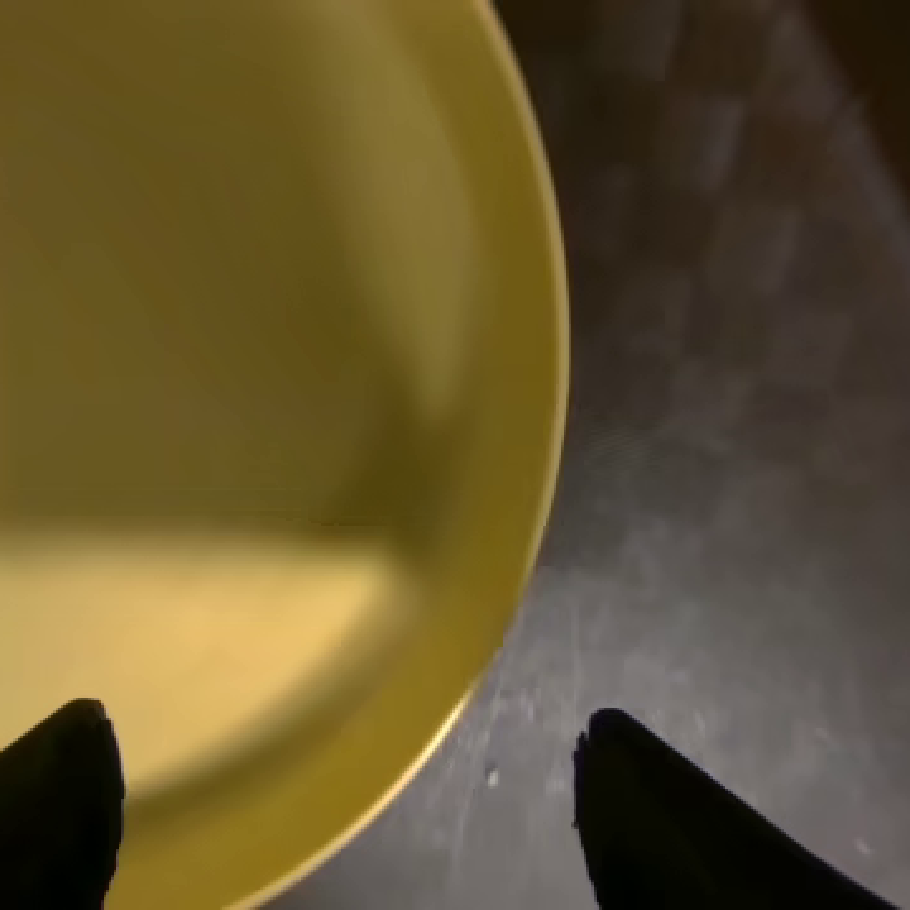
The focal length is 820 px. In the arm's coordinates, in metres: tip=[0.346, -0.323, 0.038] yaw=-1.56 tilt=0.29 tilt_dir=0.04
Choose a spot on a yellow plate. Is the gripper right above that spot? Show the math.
Yellow plate: pixel (299, 130)
Where the gripper would land: (343, 633)
Gap right in the picture ≈ -0.007 m
Gap up in the picture ≈ 0.075 m
Picture right, in the arm's axes = (cos(yaw), sin(yaw)) = (cos(-1.56), sin(-1.56)) = (0.011, -1.000)
Picture up, in the arm's axes = (-sin(yaw), cos(yaw)) = (1.000, 0.011)
Move = gap right * picture right + gap up * picture up = -0.007 * (0.011, -1.000) + 0.075 * (1.000, 0.011) = (0.075, 0.008) m
Target = tip + move = (0.346, -0.323) + (0.075, 0.008) = (0.421, -0.315) m
Length of the move = sqrt(0.075^2 + 0.008^2) = 0.075 m
Lined up (within 0.02 m)? 0.075 >= 0.02, so no
